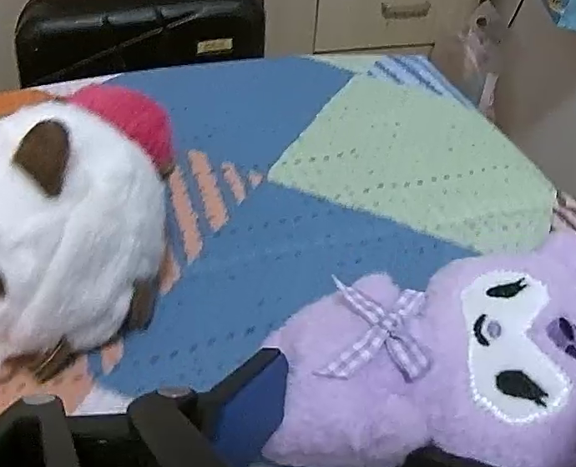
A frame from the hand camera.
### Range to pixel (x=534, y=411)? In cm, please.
Pixel (x=534, y=411) sits about 13.3cm away.

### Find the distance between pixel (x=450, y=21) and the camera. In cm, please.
Pixel (x=450, y=21) sits about 115.9cm away.

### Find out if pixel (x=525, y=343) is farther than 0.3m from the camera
no

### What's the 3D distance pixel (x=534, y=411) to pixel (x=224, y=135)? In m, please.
They're about 0.205m apart.

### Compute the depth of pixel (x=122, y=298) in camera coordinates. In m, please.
Pixel (x=122, y=298) sits about 0.188m away.

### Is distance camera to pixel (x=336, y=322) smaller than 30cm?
yes

